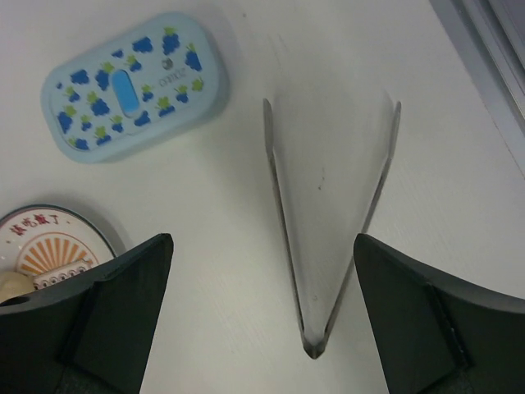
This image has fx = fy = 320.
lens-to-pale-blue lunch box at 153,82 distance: 0.303m.
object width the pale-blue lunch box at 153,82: 0.105m.
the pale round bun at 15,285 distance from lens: 0.376m.
